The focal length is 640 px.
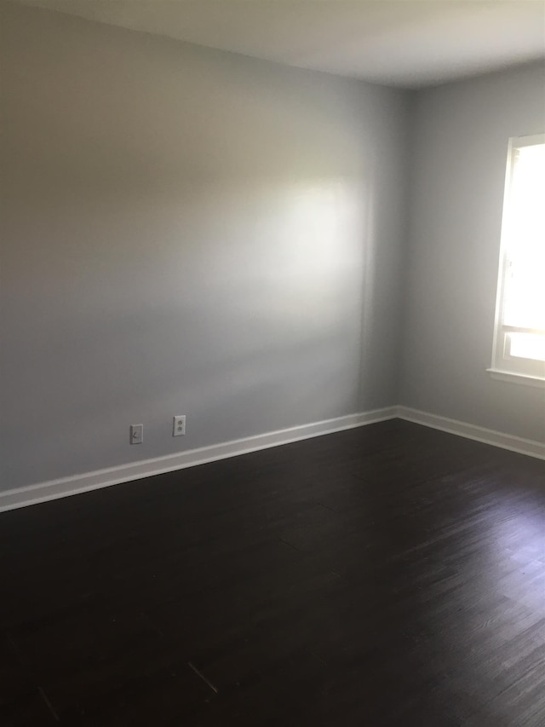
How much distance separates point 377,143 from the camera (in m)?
4.67

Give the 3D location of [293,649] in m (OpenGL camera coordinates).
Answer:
(0.07, -1.00, -2.23)

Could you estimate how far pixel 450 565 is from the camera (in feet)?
9.31

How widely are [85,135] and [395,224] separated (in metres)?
2.54

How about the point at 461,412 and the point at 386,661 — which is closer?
the point at 386,661

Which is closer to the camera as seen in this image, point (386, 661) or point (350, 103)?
point (386, 661)

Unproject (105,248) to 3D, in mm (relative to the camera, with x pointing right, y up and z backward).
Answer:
(-896, 616, -3408)

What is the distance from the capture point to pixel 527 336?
14.2 ft

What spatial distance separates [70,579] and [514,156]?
375 centimetres

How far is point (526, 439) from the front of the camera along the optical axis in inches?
172

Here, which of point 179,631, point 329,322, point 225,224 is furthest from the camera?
point 329,322

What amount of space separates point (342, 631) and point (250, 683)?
44 cm

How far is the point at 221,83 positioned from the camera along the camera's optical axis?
3.73 metres

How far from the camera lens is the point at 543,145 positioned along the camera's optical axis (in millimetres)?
4109

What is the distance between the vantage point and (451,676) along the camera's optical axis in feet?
6.95

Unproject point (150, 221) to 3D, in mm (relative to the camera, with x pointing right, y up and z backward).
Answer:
(-682, 794, -3553)

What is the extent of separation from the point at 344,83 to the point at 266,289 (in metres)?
1.55

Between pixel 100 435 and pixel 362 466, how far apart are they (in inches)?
64.0

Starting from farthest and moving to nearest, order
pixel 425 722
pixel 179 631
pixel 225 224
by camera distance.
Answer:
pixel 225 224 → pixel 179 631 → pixel 425 722

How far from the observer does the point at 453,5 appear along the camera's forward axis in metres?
2.98

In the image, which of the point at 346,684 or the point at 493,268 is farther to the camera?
the point at 493,268

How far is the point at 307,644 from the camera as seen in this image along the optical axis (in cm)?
226

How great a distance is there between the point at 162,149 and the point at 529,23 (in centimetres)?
202
